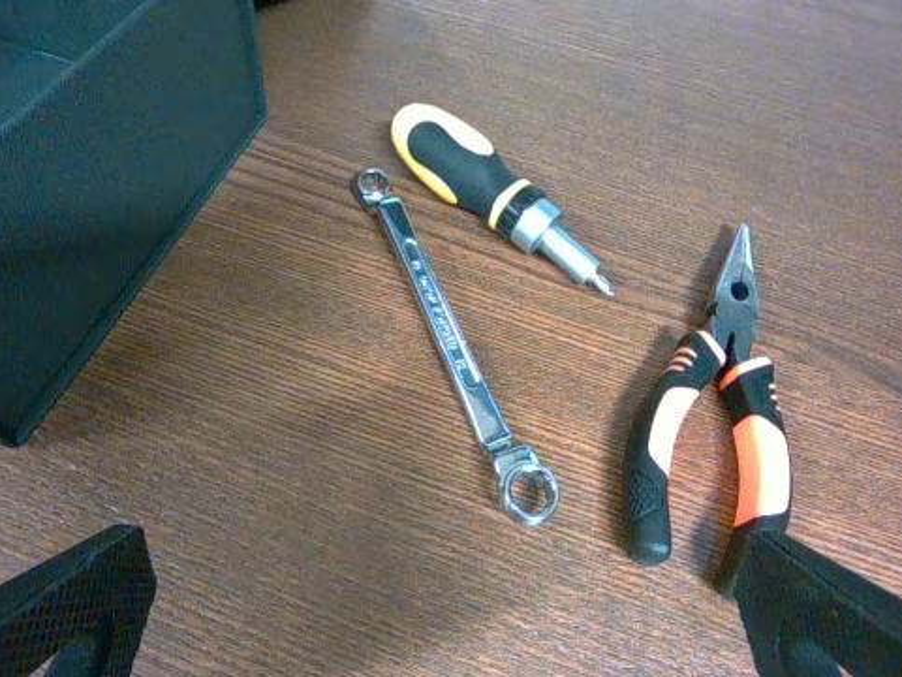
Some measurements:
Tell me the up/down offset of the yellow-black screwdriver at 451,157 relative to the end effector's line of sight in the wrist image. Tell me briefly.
Around 34 mm up, I think.
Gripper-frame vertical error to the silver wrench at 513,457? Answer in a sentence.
It's 50 mm down in the gripper's frame.
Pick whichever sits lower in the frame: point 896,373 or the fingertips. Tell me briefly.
In the frame, the fingertips appear lower than point 896,373.
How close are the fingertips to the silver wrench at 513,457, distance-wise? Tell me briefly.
Estimated at 112 mm.
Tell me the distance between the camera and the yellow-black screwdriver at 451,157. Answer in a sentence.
That's 252 mm.
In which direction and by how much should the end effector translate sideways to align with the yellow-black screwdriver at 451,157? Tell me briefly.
2 mm to the right, more or less.
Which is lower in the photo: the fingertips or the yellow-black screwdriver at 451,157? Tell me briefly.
In the photo, the fingertips appear lower than the yellow-black screwdriver at 451,157.
